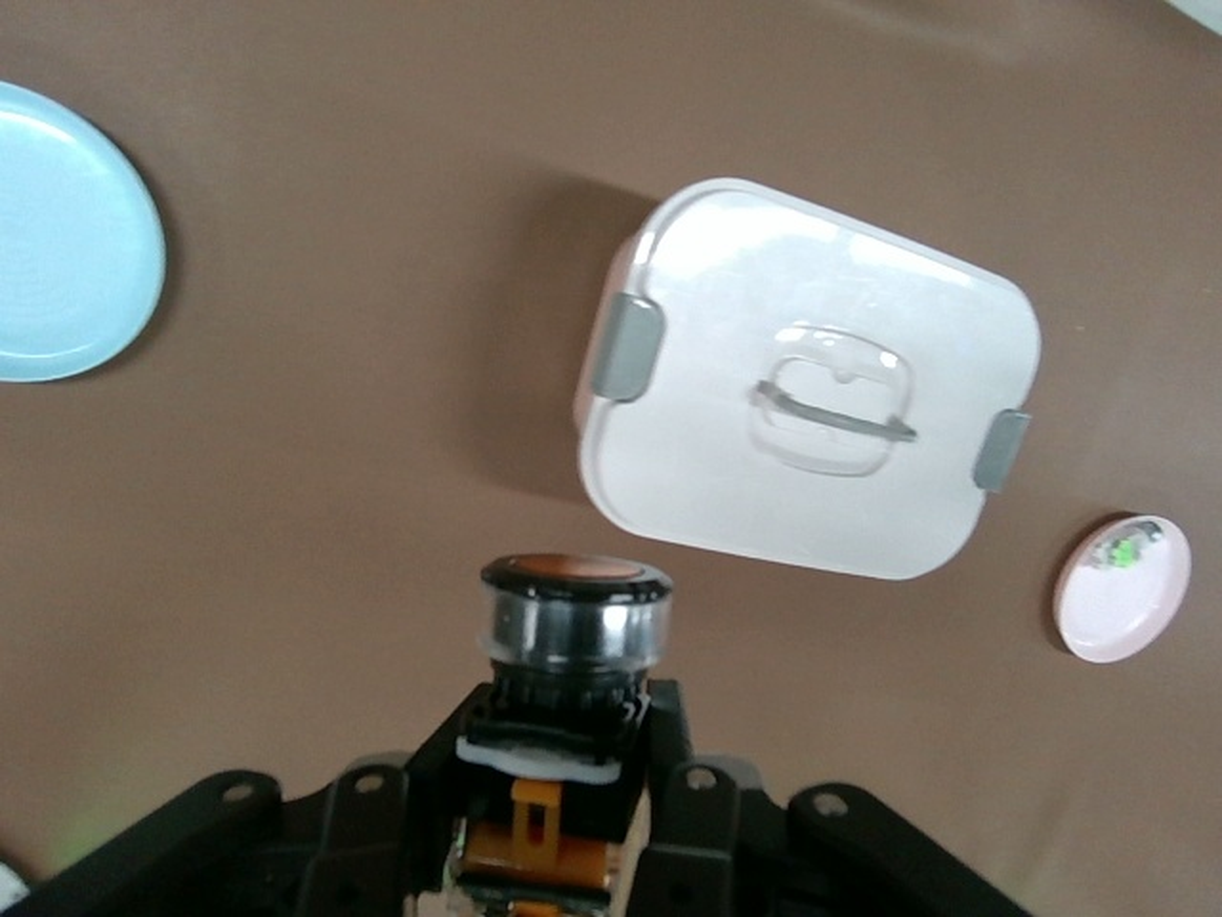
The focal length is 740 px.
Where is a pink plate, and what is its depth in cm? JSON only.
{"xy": [1121, 595], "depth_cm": 84.8}
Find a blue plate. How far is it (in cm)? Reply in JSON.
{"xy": [56, 228], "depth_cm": 48.6}
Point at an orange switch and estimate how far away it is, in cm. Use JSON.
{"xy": [571, 621], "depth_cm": 12.4}
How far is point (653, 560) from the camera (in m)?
0.680
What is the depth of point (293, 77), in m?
0.502
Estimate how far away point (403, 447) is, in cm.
59.2
